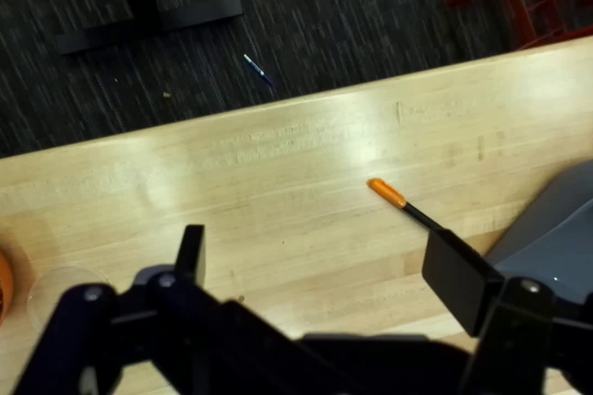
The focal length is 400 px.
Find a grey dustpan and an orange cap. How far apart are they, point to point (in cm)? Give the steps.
Grey dustpan: at (545, 246), depth ≈ 43.6 cm
Orange cap: at (386, 193), depth ≈ 40.8 cm
Gap in the image plane ≈ 19.0 cm
Depth gap = 43.6 - 40.8 = 2.8 cm
Total distance = √(gap in the image plane² + depth gap²) = √(19.0² + 2.8²) = 19.2 cm
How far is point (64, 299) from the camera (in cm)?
10.3
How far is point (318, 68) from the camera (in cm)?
136.6
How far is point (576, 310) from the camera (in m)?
0.11
